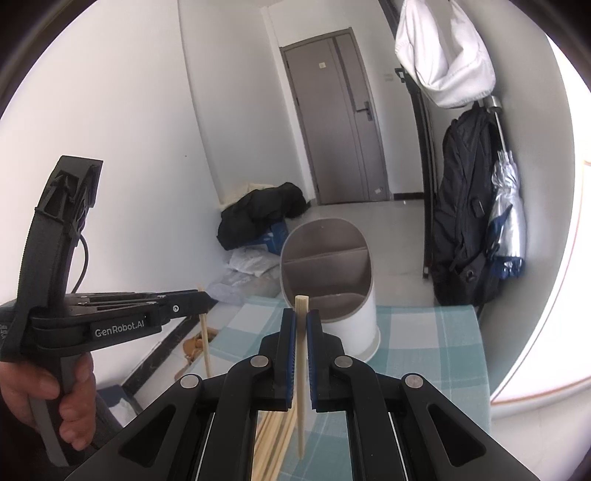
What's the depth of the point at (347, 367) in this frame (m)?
Roughly 0.068 metres.
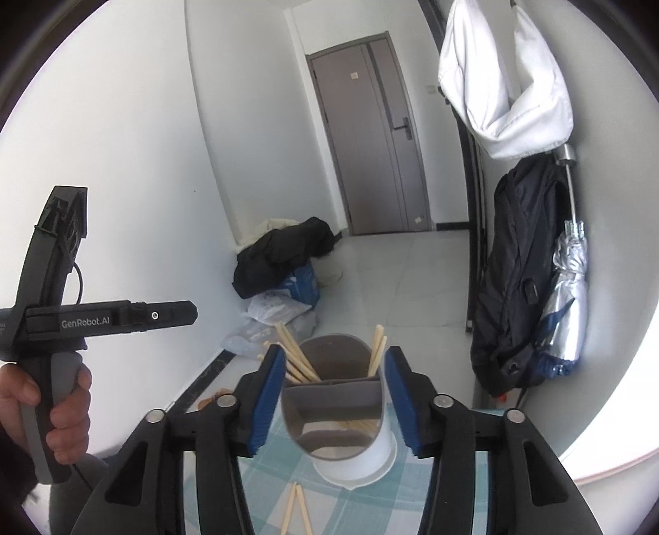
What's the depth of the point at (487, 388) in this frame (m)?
Roughly 0.414 metres.
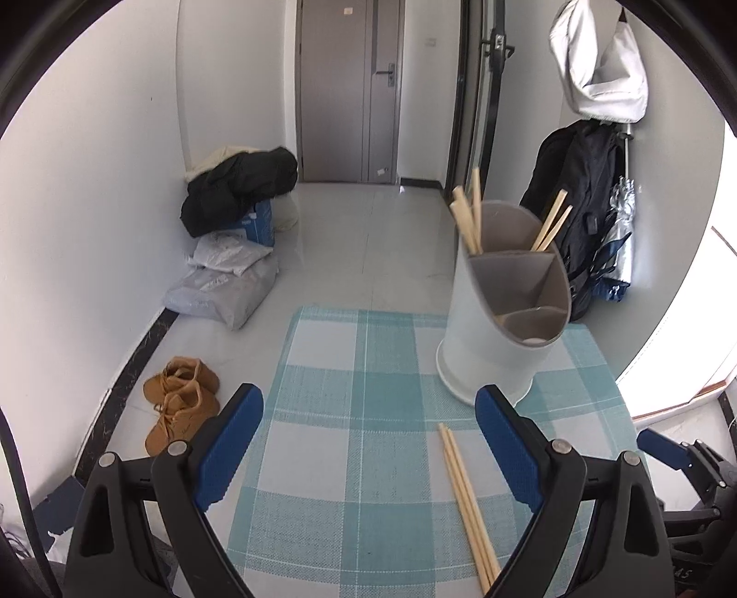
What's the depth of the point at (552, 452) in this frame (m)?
Roughly 0.064 metres.
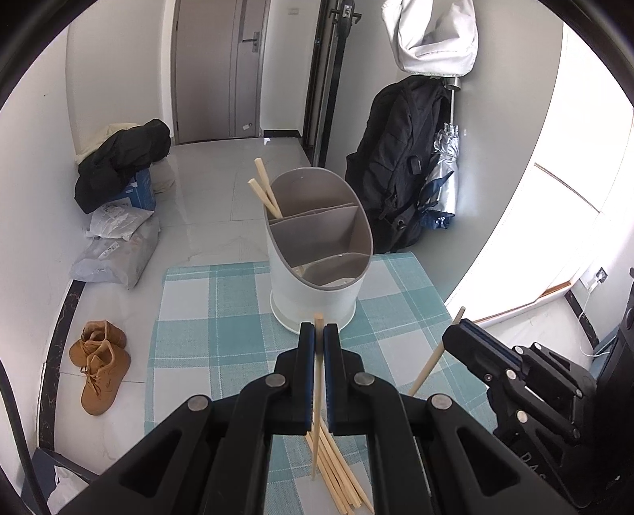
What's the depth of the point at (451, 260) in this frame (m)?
Roughly 0.500 metres.
